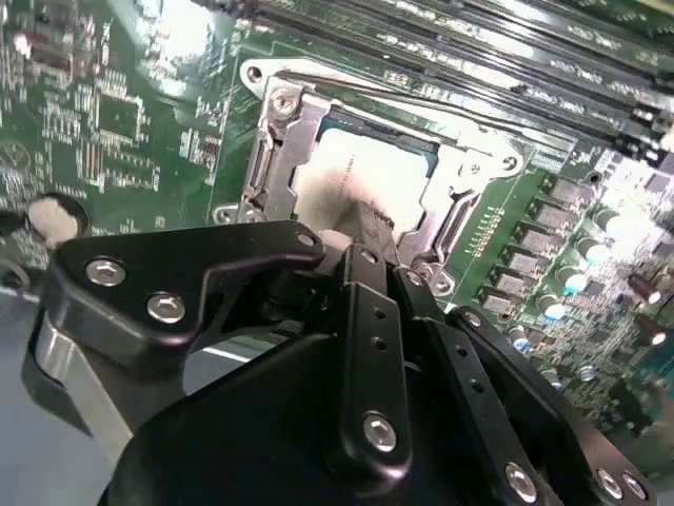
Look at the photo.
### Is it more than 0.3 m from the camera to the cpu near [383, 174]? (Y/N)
N.

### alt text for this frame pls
A black robotic gripper reaches over a processor socket on a green circuit board.

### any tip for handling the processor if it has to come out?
Hold it by the edges, don't touch the contacts

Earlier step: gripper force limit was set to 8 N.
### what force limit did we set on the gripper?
8 N

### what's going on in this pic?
A black multi-linkage gripper has its fingertips at a silver-topped chip held in a metal frame on a green board.

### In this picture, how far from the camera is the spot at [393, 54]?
0.135 m.

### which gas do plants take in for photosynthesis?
Carbon dioxide

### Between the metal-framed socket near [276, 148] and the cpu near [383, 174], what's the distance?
0.039 m.

